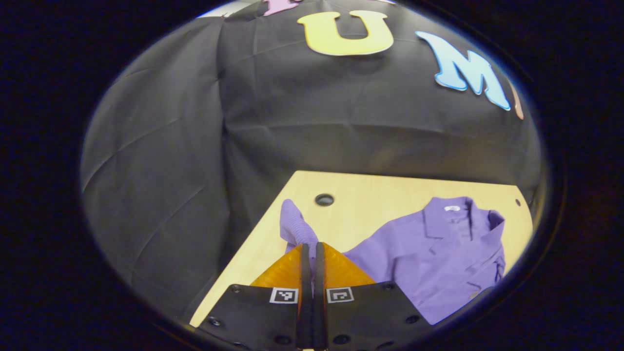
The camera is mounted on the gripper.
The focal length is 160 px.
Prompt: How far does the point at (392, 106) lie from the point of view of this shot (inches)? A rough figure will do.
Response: Roughly 16 in

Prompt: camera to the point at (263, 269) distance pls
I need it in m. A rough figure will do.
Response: Roughly 0.27 m

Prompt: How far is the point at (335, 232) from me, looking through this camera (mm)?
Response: Roughly 356 mm

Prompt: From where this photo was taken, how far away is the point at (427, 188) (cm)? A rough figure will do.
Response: Roughly 44 cm

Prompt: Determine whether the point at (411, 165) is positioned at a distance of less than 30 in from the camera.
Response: Yep

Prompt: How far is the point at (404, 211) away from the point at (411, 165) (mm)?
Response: Roughly 225 mm

